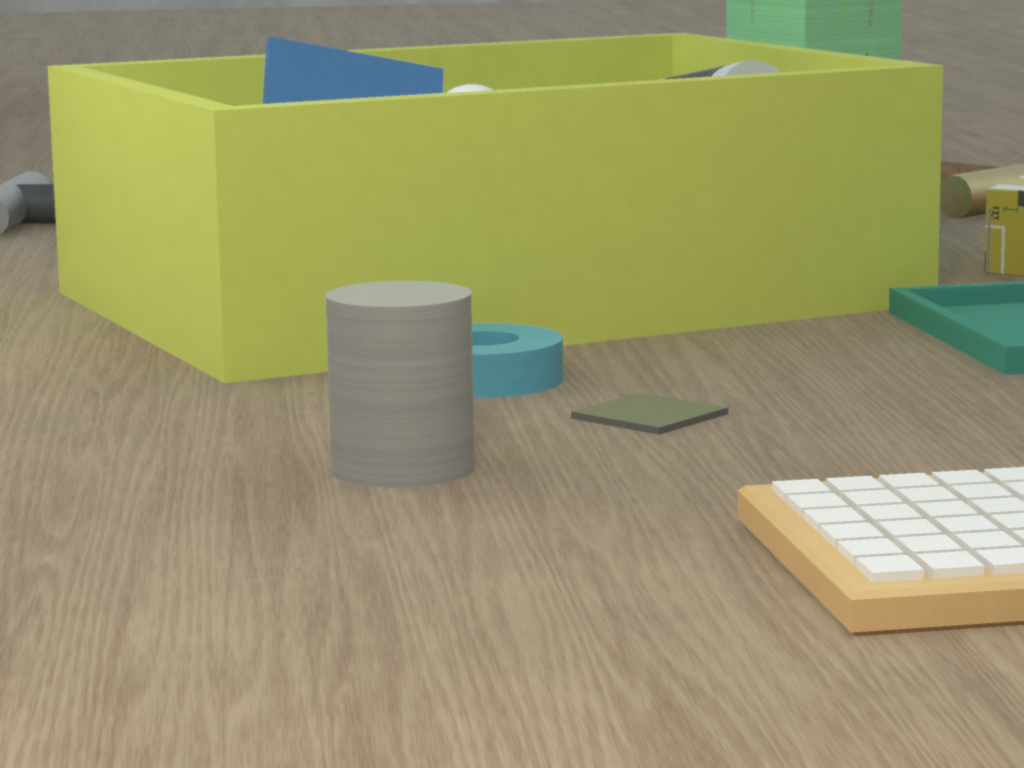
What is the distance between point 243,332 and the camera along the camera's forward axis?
1.10 meters

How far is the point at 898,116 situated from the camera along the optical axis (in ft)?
4.04

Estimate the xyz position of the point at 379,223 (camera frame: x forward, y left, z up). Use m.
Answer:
(1.119, 0.059, 0.072)

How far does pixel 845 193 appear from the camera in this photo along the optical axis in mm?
1226

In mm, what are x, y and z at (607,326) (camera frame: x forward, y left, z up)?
(1181, -45, 27)

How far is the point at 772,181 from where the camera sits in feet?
3.96

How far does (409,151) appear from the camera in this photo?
1119 millimetres

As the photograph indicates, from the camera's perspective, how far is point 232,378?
3.616 ft

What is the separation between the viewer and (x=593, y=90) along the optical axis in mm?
1154

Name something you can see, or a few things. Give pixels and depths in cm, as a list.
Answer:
- tile (649, 413): 101.8 cm

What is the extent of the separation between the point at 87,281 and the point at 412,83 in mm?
195

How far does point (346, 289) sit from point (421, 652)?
0.24m

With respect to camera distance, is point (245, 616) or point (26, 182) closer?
point (245, 616)

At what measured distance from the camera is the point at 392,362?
90.9 centimetres

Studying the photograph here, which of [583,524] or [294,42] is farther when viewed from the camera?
[294,42]

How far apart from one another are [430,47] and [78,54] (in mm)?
1527

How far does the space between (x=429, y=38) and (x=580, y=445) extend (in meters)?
2.06

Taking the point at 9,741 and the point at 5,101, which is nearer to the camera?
the point at 9,741
